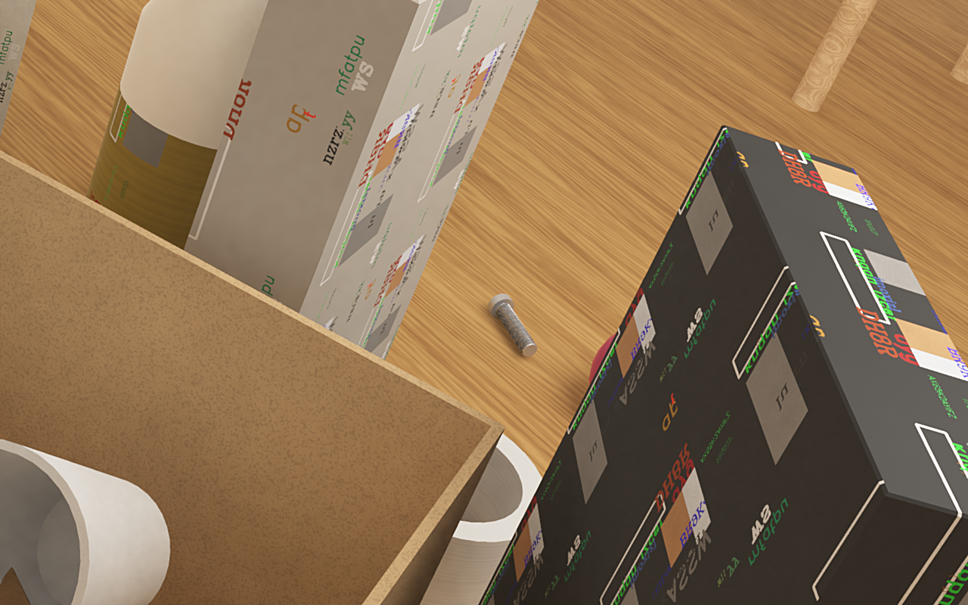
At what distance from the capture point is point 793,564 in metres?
0.421

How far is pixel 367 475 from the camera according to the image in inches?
24.14

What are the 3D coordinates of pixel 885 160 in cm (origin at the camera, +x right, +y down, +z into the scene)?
(37.5, -13.3, 153.2)

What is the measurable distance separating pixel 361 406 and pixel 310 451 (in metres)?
0.031

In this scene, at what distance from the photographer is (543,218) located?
1150 millimetres

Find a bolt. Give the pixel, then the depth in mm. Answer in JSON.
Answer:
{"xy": [512, 323], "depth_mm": 988}

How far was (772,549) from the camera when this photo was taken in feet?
1.424

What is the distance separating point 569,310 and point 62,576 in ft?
1.705

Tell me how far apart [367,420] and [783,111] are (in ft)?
3.329

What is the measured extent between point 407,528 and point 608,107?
2.664 feet

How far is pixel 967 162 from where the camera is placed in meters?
1.620

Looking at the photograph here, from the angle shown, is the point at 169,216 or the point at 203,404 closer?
the point at 203,404

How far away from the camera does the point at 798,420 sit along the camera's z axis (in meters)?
0.440

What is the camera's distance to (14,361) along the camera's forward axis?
2.125ft

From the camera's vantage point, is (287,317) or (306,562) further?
(306,562)

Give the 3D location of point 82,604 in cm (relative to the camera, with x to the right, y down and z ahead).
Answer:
(-12.2, 9.2, 49.7)

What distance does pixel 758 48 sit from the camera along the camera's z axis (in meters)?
1.675

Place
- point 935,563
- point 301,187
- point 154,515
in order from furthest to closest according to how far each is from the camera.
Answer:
point 301,187
point 154,515
point 935,563
